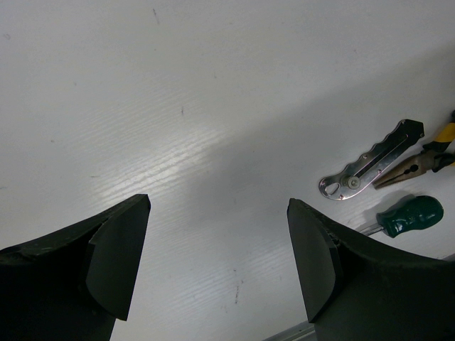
* **required lateral move for the green-handled screwdriver:** right
* **required lateral move for the pliers:** right
